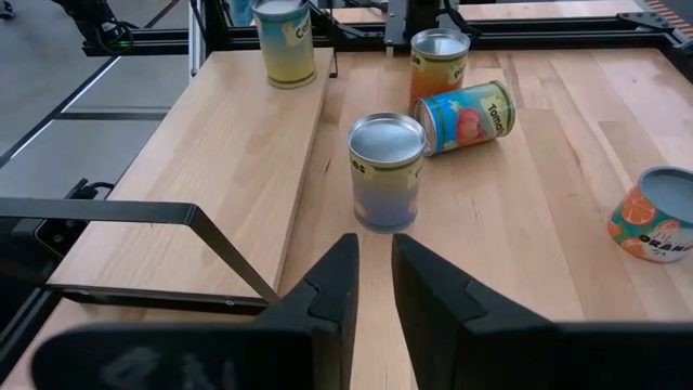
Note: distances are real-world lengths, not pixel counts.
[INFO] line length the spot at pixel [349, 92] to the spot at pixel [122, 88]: 222 cm
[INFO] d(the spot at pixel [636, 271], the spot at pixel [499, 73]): 34 cm
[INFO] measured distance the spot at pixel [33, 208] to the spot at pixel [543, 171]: 44 cm
